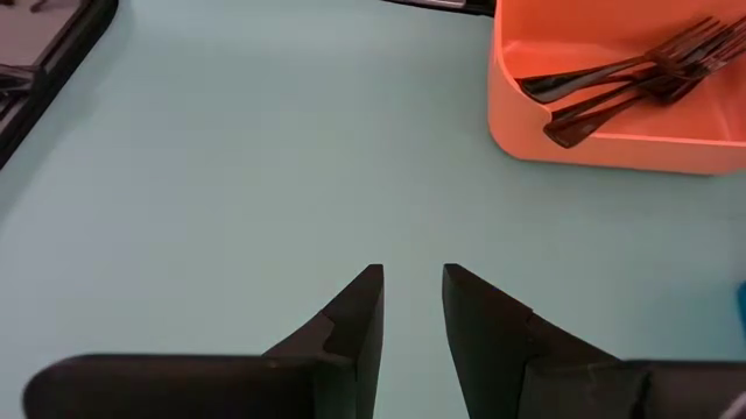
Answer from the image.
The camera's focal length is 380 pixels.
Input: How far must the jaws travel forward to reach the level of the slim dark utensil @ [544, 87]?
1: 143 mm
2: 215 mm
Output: 1
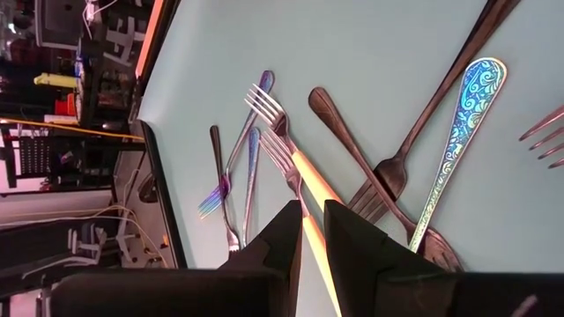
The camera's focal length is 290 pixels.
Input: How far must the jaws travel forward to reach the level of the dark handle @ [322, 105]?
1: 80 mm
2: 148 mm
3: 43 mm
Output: 2
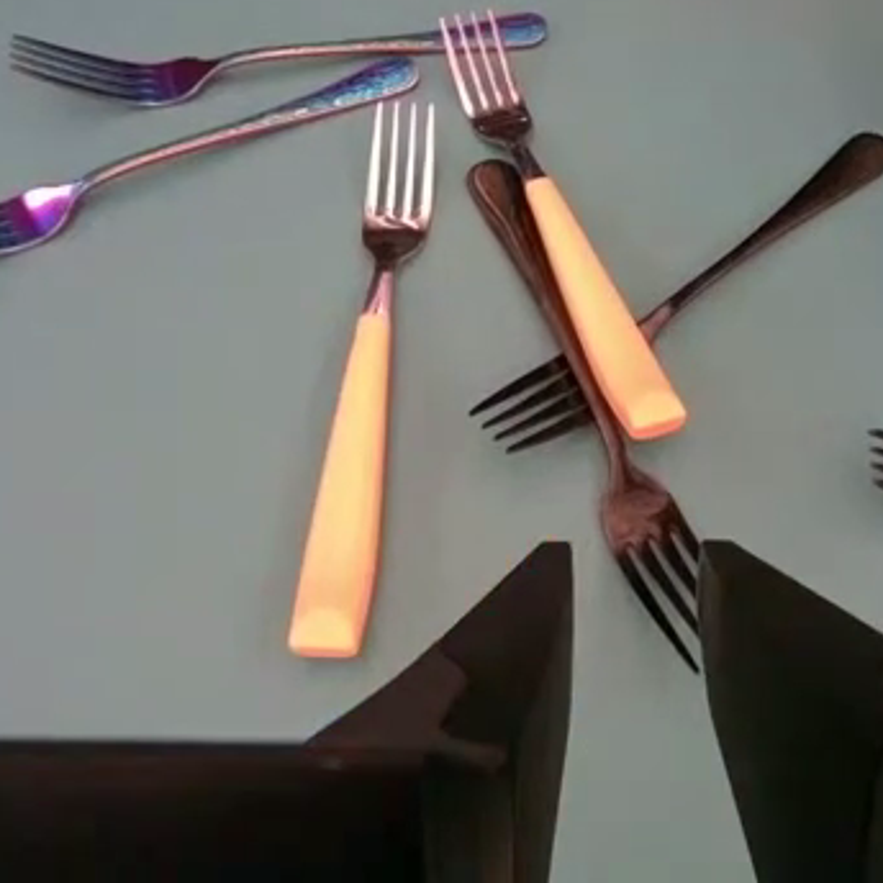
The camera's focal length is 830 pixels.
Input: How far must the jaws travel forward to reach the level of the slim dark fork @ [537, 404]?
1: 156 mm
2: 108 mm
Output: 1
